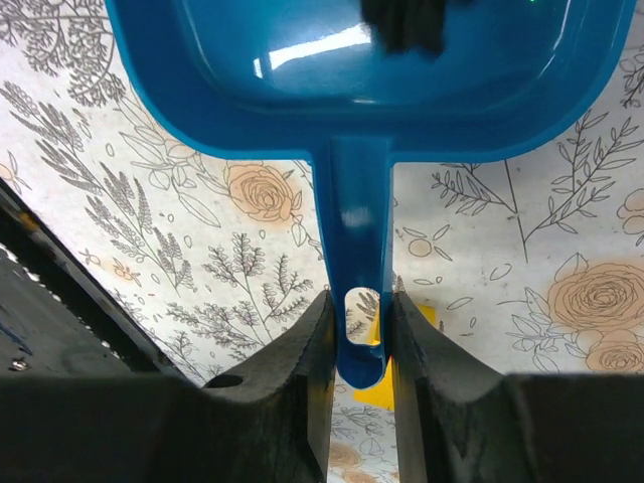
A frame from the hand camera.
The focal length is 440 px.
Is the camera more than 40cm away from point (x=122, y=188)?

no

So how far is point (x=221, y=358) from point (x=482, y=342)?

15cm

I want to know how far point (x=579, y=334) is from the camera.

18cm

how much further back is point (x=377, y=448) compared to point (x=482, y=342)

9cm

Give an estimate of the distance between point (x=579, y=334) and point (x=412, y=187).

10cm

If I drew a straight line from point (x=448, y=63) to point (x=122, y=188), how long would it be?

14cm

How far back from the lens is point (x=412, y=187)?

15cm

